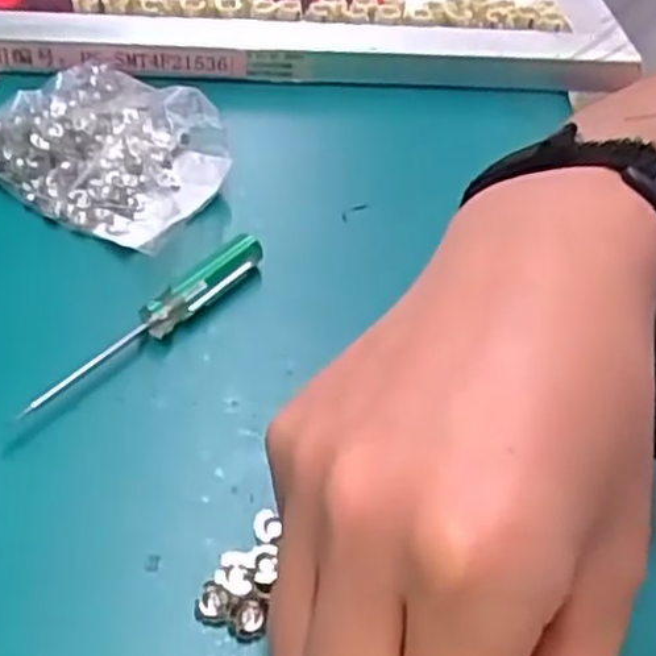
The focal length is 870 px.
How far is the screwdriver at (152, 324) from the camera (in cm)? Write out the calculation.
Opposite edges: (20, 418), (258, 240)
Real size across the view ≈ 10.7 cm
Size in the image = √((258 − 20)² + (418 − 240)²) = 297 px
Depth = focal length × real size / size in the image = 870 × 10.7 / 297 = 31.3 cm
